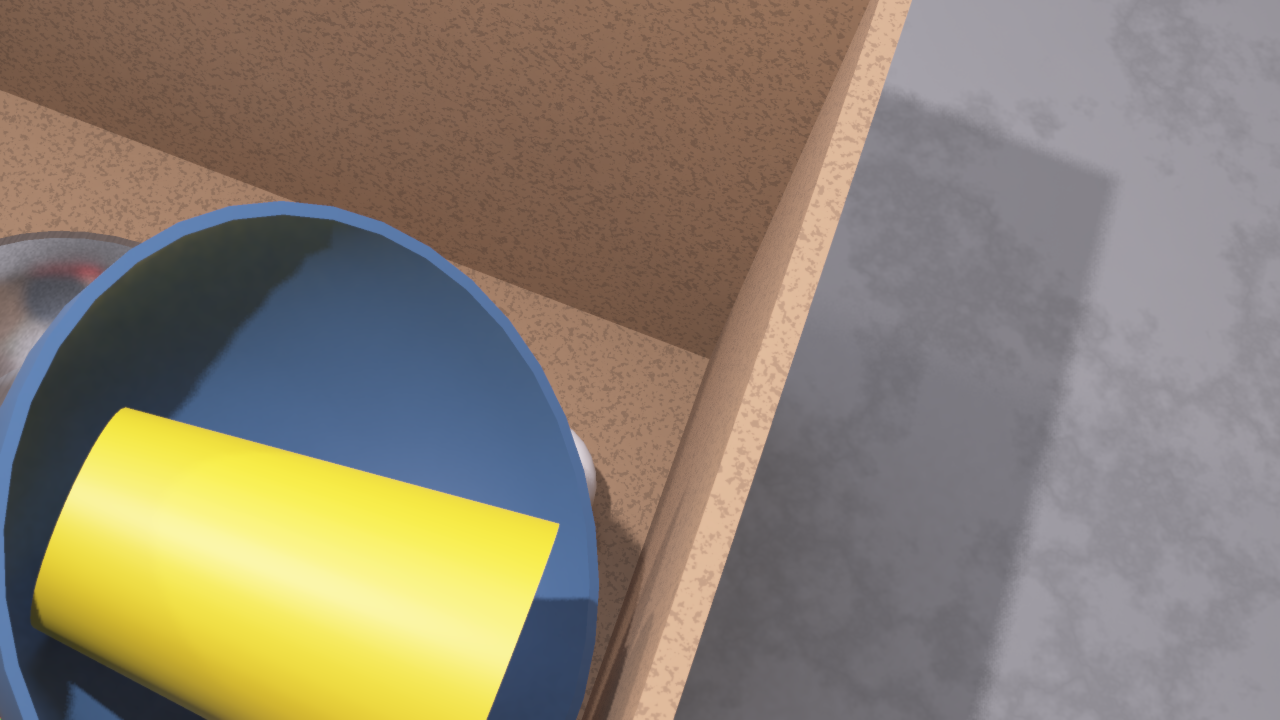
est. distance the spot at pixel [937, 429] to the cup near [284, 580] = 32.3 centimeters.
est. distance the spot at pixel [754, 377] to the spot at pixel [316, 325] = 12.0 centimeters.
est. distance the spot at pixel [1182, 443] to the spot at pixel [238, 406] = 34.2 centimeters.
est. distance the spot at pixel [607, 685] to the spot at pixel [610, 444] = 13.5 centimeters.
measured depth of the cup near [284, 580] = 47.5 centimeters.
